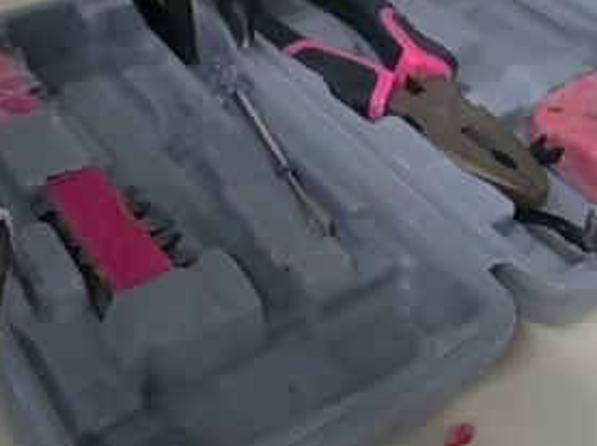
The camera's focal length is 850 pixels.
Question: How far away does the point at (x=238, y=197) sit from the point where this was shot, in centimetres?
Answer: 24.7 cm.

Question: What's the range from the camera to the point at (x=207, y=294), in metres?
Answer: 0.213 m.

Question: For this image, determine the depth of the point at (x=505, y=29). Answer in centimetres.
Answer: 32.9 cm.

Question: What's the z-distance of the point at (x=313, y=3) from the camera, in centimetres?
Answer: 32.9 cm.

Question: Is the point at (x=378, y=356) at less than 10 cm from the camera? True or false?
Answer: False.

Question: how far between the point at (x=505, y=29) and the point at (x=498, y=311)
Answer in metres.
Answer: 0.154 m.

